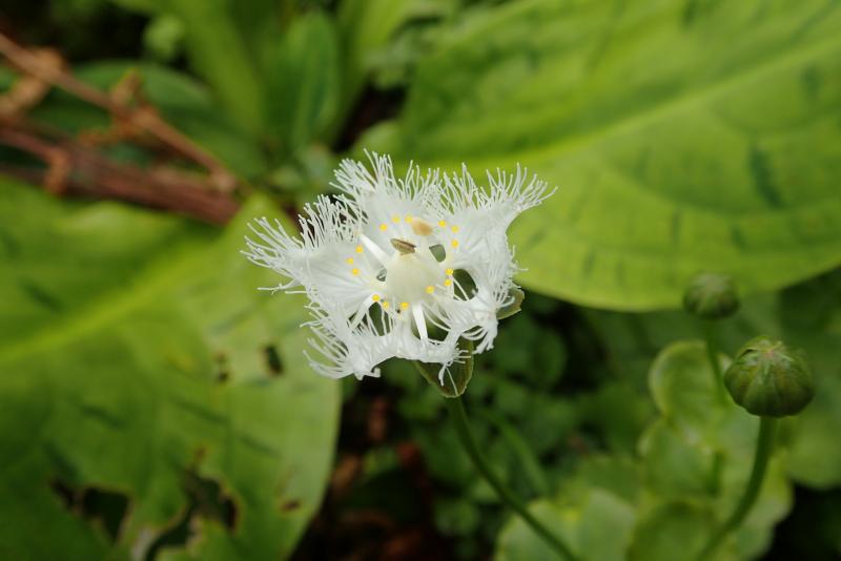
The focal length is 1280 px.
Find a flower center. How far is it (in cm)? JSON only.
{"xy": [412, 275], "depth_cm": 13.1}
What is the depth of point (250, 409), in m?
0.175
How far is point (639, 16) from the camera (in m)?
0.180
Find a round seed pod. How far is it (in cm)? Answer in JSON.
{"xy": [770, 379], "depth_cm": 11.9}
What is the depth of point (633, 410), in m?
0.182
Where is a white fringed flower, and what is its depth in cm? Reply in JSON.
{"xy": [400, 263], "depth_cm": 13.1}
